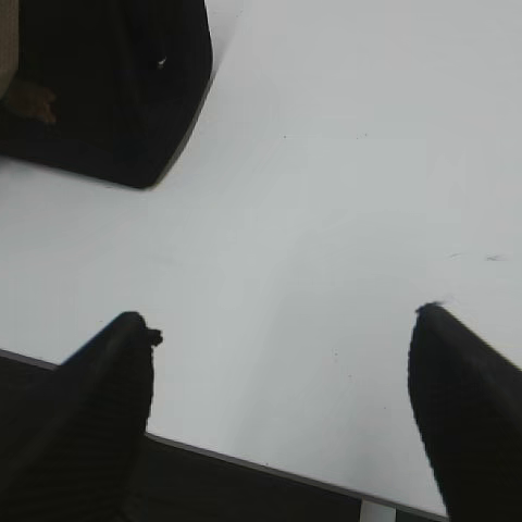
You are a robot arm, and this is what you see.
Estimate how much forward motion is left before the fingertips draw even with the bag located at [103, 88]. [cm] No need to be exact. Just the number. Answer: 27
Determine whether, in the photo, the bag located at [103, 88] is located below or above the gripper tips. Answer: above
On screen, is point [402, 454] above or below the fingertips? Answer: below
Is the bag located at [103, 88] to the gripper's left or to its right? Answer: left
